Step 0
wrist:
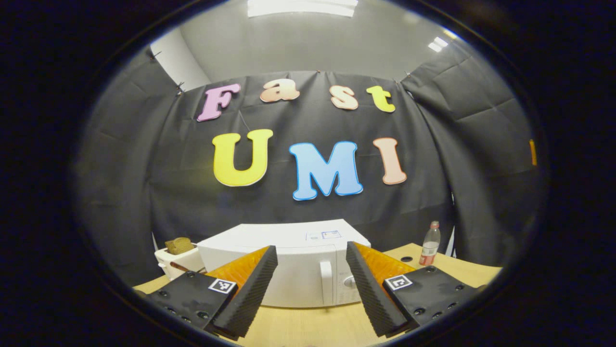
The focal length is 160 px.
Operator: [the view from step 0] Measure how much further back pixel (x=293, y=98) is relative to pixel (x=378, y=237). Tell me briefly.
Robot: The gap is 167 mm.
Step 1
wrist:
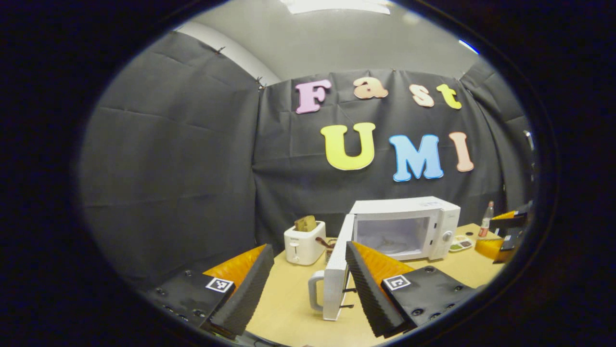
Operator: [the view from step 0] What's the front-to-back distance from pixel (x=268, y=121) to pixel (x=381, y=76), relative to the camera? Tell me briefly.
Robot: Something like 1028 mm.
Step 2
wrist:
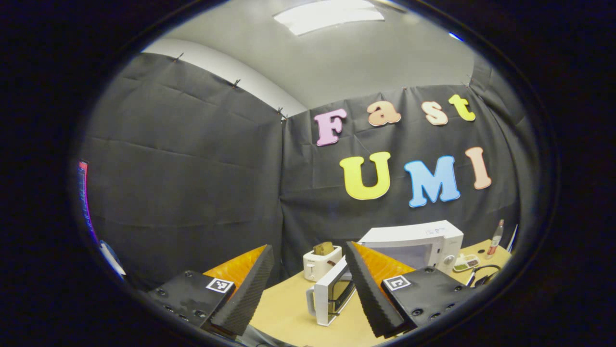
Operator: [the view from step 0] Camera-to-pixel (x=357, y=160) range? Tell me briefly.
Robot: 806 mm from the camera.
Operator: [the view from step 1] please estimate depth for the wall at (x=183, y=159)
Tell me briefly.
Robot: Close to 549 mm.
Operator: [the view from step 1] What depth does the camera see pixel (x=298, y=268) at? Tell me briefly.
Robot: That's 549 mm.
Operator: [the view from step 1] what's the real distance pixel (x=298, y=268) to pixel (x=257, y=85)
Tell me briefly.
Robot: I'd say 1577 mm.
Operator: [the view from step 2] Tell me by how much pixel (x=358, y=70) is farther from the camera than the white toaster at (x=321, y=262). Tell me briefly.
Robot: by 1395 mm
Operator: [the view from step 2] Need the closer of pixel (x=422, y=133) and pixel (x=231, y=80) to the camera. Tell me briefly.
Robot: That's pixel (x=422, y=133).
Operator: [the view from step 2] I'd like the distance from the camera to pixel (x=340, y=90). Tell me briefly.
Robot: Roughly 2572 mm.
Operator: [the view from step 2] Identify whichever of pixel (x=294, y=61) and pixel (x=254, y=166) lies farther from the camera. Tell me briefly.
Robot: Pixel (x=294, y=61).
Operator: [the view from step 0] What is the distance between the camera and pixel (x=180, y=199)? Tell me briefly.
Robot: Close to 632 mm.
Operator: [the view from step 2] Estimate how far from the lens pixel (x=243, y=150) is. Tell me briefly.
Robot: Maybe 1004 mm.
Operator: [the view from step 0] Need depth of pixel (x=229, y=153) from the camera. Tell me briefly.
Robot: 738 mm, roughly.
